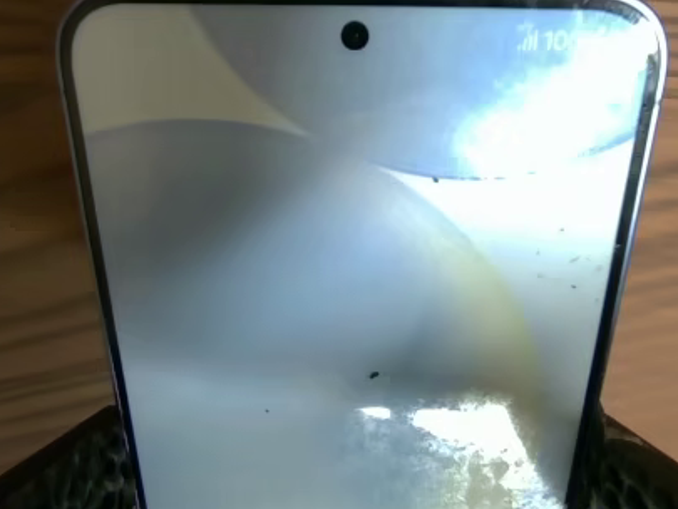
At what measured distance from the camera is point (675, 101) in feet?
0.440

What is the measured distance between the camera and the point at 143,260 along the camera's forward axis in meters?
0.074

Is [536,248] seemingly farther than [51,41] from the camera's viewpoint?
No

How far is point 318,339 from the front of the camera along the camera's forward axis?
7.6 cm

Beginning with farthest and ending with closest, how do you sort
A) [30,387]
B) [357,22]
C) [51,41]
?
[30,387]
[51,41]
[357,22]

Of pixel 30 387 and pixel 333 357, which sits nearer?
pixel 333 357

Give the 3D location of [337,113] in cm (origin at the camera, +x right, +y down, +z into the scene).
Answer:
(0.0, -1.7, 6.4)

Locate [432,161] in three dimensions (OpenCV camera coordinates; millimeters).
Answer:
(11, -11, 66)

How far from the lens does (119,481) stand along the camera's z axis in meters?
0.085

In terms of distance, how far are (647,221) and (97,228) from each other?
0.138m

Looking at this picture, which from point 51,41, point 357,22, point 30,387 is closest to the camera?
point 357,22

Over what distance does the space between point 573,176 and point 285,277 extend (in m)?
0.039

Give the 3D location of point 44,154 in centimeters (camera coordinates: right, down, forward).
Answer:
(-6.0, -2.0, 11.3)

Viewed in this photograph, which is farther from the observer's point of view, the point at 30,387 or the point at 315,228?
the point at 30,387

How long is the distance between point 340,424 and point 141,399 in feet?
0.097

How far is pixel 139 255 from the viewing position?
0.241 ft

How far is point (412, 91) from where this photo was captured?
63mm

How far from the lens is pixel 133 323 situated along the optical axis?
0.077 metres

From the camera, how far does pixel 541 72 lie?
0.061 meters

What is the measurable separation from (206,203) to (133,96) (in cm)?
1.5

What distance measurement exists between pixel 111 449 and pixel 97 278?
0.089ft

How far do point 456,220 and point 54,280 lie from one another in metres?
0.095

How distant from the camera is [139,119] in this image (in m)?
0.067
